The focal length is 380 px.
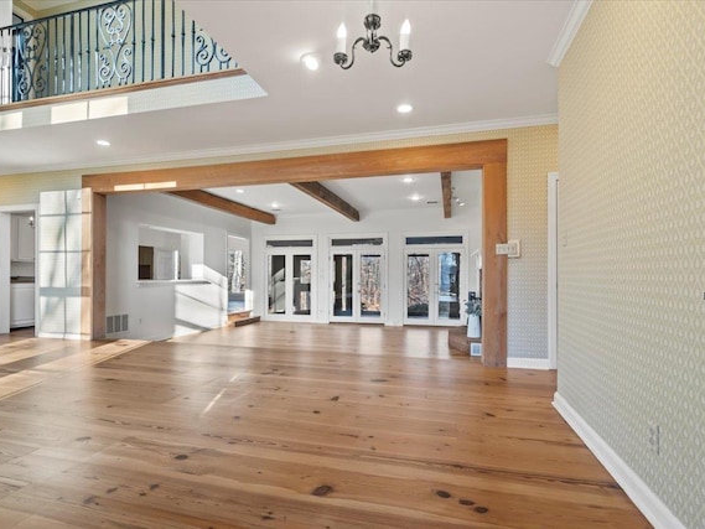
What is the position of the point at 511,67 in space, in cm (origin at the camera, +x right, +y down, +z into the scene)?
(125, -155, 303)

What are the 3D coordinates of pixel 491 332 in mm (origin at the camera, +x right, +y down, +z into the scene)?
(1465, 720, 4075)

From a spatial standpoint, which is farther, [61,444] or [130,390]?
[130,390]

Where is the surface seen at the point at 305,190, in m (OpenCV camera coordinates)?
(-0.73, -1.14, 5.91)

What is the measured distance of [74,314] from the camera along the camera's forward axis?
5486mm

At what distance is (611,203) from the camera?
1.95 metres

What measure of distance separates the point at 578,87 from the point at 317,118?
2400 millimetres

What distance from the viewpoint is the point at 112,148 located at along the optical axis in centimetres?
487

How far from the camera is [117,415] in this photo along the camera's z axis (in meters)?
2.66

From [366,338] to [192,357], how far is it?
126 inches

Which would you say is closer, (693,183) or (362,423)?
(693,183)

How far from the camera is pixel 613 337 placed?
1.92 m

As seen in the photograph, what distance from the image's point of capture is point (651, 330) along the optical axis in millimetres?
1575

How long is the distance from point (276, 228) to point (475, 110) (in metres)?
7.10

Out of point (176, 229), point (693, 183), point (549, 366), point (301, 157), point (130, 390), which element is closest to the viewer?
point (693, 183)

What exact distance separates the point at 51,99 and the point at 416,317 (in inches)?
300

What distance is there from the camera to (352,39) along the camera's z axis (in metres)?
2.72

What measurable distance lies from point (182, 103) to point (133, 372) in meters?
2.67

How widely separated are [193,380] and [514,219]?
3.54 metres

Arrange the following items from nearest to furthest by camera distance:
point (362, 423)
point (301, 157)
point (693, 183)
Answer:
point (693, 183) → point (362, 423) → point (301, 157)

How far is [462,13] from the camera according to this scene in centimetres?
241

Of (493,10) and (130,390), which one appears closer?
(493,10)

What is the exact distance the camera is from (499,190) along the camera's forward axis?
4072 millimetres
